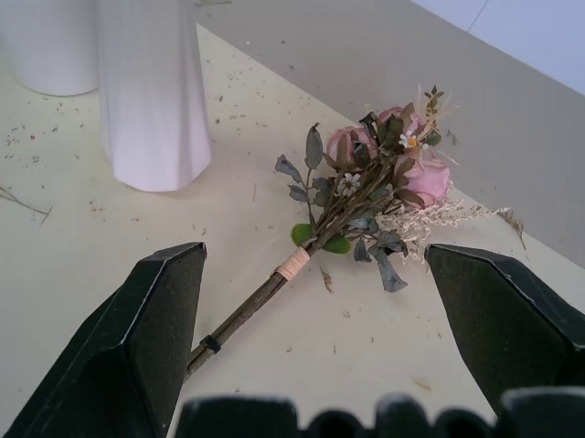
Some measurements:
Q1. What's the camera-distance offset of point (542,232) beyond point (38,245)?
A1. 13.6 centimetres.

